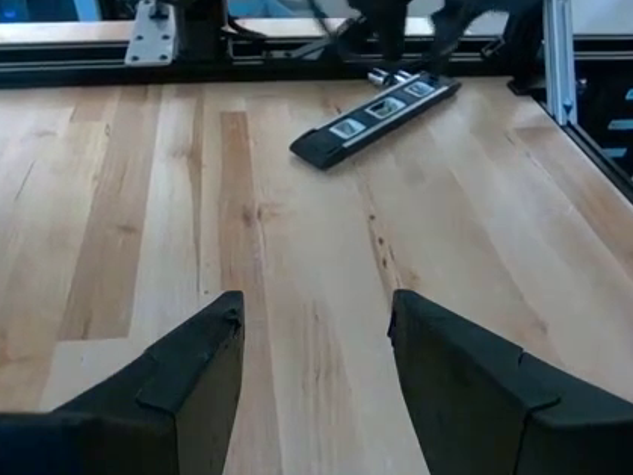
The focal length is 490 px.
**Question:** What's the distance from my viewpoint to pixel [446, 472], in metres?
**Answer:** 0.083 metres.

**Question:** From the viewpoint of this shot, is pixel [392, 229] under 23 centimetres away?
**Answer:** No.

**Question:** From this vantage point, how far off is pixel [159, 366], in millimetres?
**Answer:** 67 millimetres.

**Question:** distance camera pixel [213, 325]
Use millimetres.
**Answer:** 84 millimetres.

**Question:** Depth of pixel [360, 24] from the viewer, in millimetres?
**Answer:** 518 millimetres.

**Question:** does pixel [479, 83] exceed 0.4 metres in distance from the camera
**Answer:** Yes.

